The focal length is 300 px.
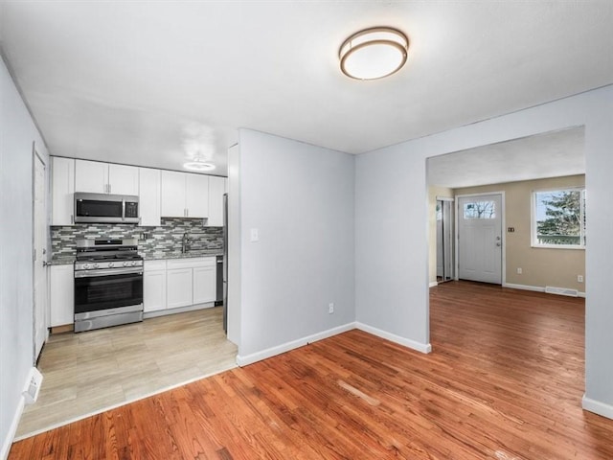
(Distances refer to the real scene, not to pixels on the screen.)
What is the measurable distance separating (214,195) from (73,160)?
195 cm

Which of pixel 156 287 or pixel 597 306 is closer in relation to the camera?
pixel 597 306

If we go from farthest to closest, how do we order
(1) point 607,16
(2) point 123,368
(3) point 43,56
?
(2) point 123,368 → (3) point 43,56 → (1) point 607,16

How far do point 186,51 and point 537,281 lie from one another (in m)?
7.39

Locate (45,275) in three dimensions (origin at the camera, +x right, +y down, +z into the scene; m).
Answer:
(-3.18, 0.55, 3.61)

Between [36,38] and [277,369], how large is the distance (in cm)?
291

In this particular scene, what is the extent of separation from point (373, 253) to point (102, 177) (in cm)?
388

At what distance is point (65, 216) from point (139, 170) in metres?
1.12

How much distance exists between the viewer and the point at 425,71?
188cm

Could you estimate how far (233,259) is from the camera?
3148 mm

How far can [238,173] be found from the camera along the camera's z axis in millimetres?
3016

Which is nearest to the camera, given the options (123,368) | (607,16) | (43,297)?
(607,16)

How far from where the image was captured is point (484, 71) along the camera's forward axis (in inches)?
74.2

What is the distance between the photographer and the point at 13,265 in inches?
77.3

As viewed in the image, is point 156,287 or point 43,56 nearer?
point 43,56

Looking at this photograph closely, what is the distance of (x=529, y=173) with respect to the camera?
551 centimetres

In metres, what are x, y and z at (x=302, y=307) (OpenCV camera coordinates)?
(-0.05, 0.89, 3.42)

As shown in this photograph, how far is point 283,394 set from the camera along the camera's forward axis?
7.97ft

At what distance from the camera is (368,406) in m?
2.25

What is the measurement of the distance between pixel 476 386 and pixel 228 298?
2503mm

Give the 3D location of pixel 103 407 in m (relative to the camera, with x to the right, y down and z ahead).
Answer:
(-1.54, 1.35, 2.26)

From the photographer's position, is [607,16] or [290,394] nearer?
[607,16]

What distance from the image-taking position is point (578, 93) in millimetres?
2199
